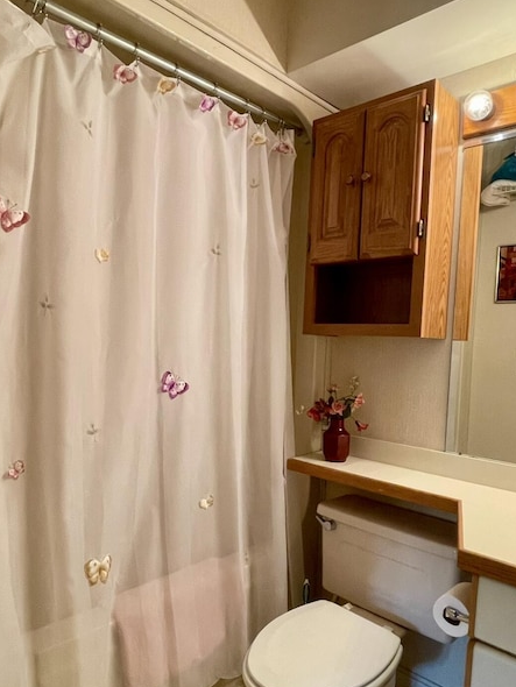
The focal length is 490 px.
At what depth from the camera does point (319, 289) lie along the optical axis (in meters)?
1.87

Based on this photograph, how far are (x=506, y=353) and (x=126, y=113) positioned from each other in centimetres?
131

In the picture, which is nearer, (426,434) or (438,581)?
(438,581)

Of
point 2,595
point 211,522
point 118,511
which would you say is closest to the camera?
point 2,595

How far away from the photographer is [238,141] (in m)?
1.61

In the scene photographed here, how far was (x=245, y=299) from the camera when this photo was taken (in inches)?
64.9

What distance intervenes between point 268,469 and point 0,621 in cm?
92

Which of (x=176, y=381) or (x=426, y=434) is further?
(x=426, y=434)

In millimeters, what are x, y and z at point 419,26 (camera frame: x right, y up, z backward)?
(451, 875, -1413)

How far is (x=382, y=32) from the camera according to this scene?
1441 mm

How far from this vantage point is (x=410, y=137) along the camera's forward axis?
1.54 meters

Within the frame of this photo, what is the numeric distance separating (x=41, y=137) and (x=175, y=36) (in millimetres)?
486

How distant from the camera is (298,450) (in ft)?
6.37

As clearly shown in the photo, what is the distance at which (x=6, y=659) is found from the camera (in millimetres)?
1085

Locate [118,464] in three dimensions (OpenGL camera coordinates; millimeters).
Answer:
(-376, -328, -1301)

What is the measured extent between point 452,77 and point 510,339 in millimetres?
906

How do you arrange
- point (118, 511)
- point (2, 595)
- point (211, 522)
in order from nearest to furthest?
point (2, 595) < point (118, 511) < point (211, 522)

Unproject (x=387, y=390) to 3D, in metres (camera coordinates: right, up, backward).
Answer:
(0.49, -0.18, -1.83)

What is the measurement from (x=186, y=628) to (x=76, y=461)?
0.67 meters

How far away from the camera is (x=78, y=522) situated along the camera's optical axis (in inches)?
47.6

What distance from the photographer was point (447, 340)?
1.67 meters

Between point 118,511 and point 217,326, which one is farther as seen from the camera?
point 217,326

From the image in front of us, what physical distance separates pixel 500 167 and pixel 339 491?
4.34ft
